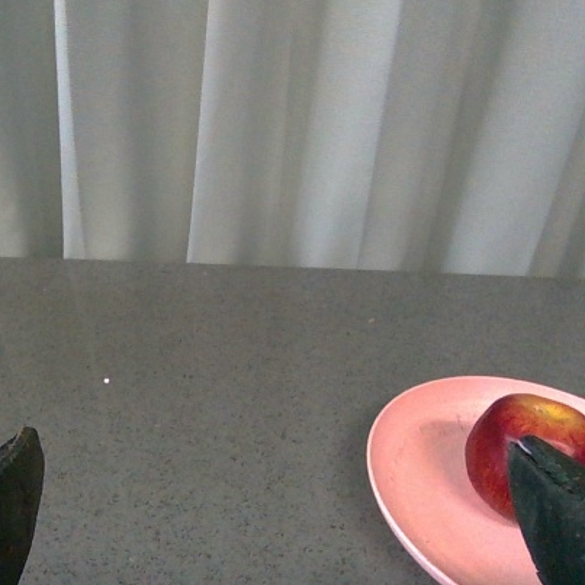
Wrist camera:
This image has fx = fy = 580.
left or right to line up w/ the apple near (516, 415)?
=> Right
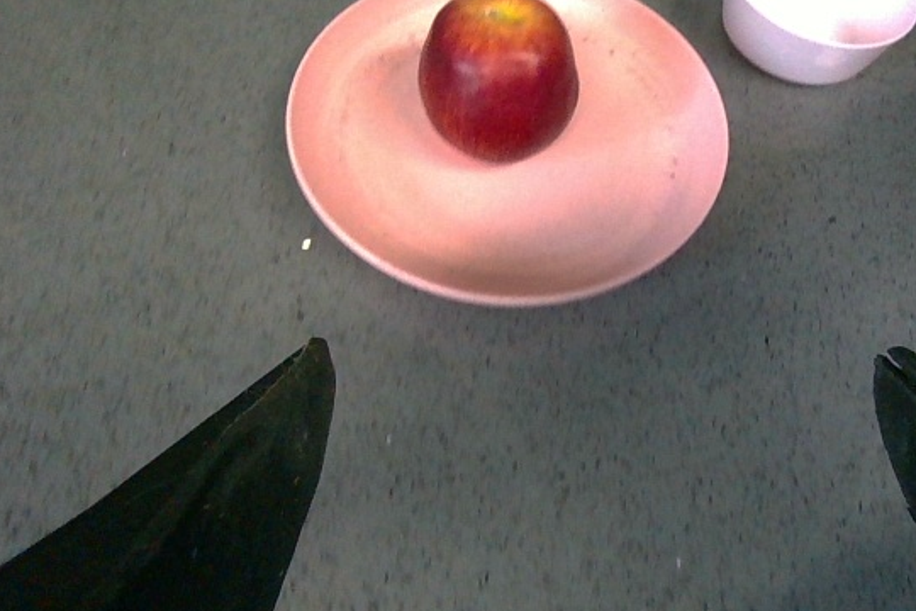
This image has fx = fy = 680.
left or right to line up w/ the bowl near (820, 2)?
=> Right
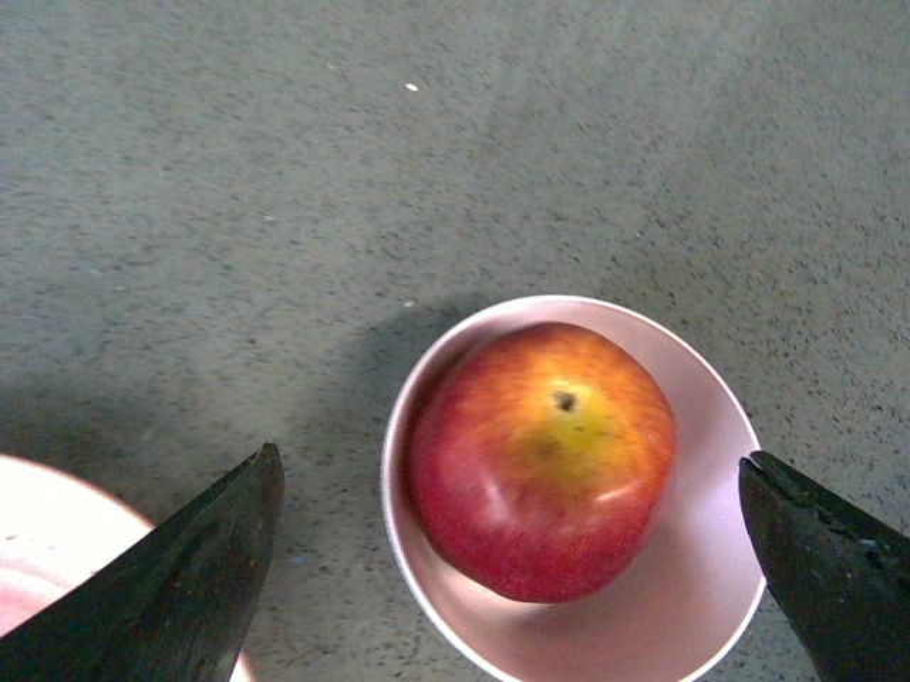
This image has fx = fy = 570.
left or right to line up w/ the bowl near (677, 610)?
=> Right
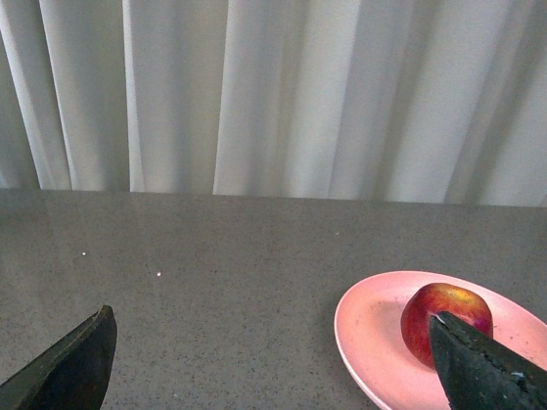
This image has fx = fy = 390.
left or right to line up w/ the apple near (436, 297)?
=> Right
